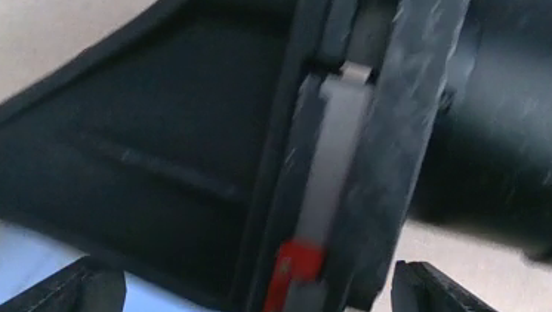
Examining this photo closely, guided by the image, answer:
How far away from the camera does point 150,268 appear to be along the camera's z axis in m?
0.131

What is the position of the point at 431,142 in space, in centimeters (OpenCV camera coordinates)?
(2.8, -0.2, 11.2)

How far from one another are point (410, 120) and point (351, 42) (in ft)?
0.059

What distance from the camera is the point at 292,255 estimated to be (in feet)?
0.363

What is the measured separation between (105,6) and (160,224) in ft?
0.465

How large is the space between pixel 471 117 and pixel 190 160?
0.056 m

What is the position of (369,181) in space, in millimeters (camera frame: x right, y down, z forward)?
(15, 4, 104)

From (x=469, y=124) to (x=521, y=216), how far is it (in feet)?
0.071

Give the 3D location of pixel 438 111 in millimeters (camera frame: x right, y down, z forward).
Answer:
(28, -8, 110)

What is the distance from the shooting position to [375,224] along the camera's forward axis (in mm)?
106

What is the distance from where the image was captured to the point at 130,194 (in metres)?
0.133

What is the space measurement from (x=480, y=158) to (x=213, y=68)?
0.178 ft

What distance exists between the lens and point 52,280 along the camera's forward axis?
0.122 metres

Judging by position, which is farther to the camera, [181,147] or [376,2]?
[181,147]

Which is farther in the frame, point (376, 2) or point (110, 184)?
point (110, 184)

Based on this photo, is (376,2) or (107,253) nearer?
(376,2)

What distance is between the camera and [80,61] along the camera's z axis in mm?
134

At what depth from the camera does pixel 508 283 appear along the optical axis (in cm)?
34.4

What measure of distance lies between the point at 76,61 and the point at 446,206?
81 mm

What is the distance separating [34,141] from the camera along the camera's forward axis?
0.458 ft

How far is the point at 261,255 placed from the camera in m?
0.113
